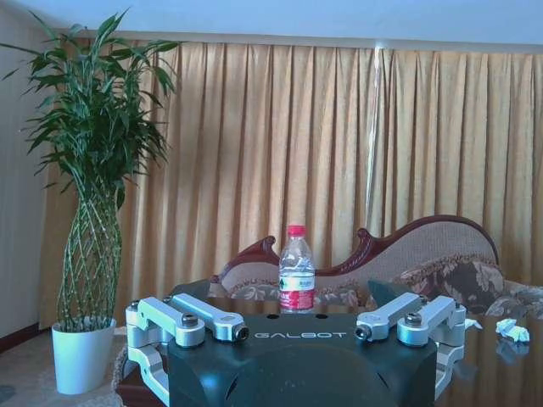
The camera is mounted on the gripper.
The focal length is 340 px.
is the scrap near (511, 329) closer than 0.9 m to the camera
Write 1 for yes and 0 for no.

1

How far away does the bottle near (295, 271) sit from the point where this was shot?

roughly 0.59 m

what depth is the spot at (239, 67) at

roughly 2.61 m

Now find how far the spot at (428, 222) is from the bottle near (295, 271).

roughly 1.69 m

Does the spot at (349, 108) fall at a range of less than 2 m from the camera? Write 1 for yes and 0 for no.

0

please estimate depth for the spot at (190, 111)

roughly 2.61 m

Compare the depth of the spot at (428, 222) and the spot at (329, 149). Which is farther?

the spot at (329, 149)

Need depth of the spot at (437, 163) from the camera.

roughly 2.60 m

